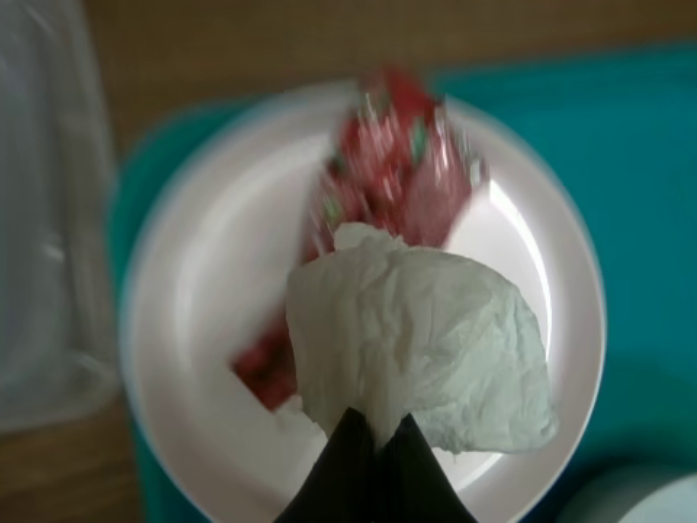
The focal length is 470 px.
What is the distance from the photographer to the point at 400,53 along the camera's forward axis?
21.3 cm

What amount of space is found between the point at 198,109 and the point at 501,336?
16.0 cm

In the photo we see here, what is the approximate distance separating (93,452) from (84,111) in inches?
5.59

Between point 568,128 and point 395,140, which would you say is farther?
point 568,128

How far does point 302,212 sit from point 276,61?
0.07 m

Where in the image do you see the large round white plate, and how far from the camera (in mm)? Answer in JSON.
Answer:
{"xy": [190, 320], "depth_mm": 194}

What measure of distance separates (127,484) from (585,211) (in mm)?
230

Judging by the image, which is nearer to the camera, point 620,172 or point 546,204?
point 546,204

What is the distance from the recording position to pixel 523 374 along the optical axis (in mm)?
125

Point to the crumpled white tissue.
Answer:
[414,349]

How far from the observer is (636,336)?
0.673 feet

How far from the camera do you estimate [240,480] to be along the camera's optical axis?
7.40 inches

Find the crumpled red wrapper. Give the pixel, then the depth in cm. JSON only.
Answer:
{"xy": [400, 138], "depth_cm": 16.8}

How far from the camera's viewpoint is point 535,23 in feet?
0.71

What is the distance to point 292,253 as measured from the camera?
200 millimetres

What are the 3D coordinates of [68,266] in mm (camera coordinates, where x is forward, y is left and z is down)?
(200, 114, 2)

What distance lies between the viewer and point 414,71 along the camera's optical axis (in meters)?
0.21

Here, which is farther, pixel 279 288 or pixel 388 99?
pixel 279 288

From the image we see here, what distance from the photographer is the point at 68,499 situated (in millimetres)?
197

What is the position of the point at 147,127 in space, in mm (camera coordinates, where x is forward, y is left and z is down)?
(207, 85, -57)
